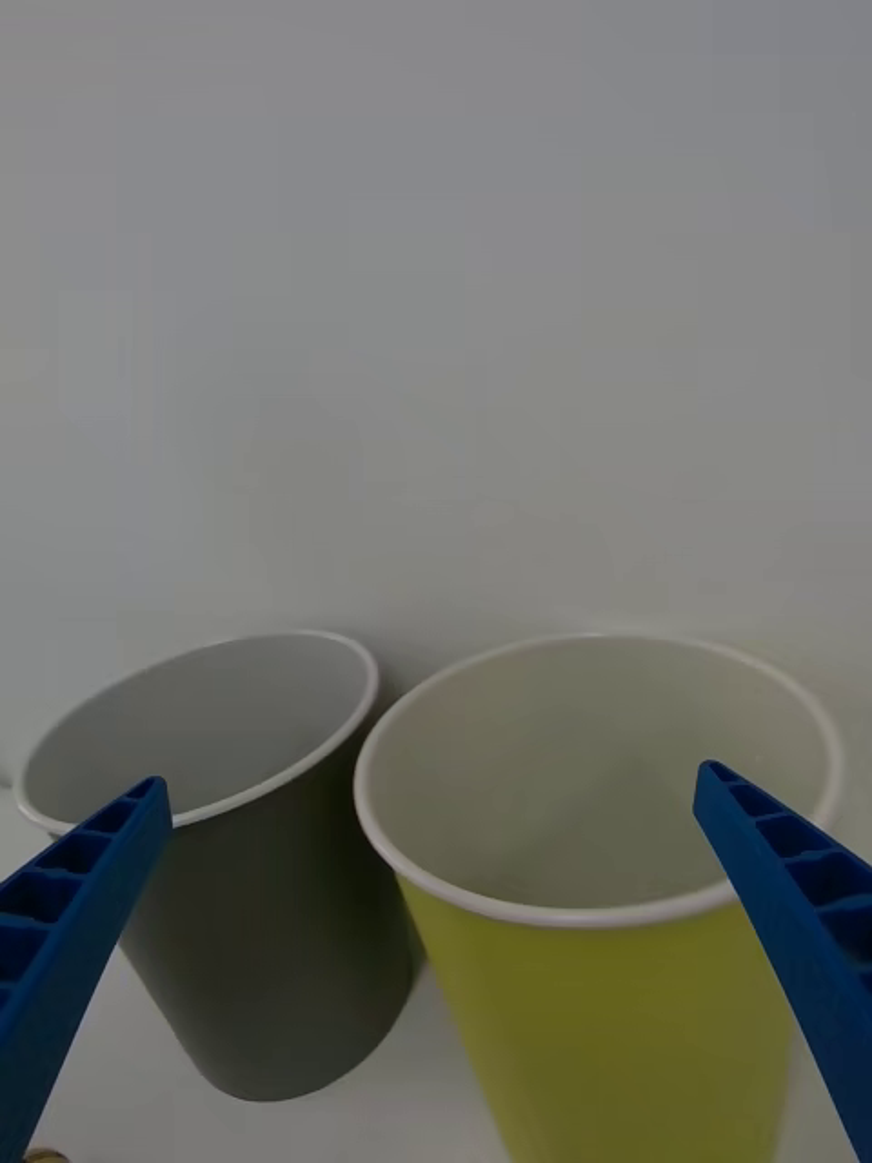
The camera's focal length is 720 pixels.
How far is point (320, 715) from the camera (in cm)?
49.3
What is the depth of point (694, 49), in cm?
30.6
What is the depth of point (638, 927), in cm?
22.6
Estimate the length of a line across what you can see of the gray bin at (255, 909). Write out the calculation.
Real span ≈ 28.6 cm
Edge pixels: (151, 667), (393, 1023)
Apparent span = √((393 − 151)² + (1023 − 667)²) = 430 px
